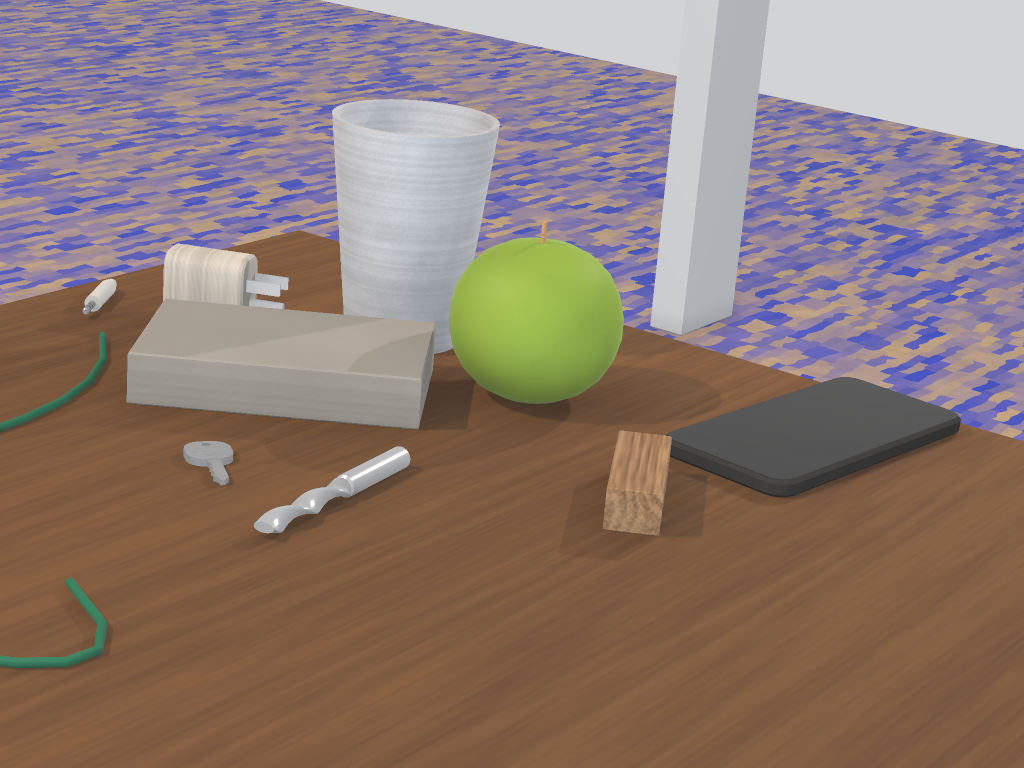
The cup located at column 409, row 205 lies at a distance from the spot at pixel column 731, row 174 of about two hundred eighty centimetres.
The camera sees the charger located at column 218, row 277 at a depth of one hundred seven centimetres.
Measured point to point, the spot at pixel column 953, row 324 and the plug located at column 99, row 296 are three hundred eight centimetres apart.
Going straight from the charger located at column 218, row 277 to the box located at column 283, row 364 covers thirteen centimetres.
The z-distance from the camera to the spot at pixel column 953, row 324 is three hundred ninety-nine centimetres.
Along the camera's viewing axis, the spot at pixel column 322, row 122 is five hundred sixteen centimetres out.
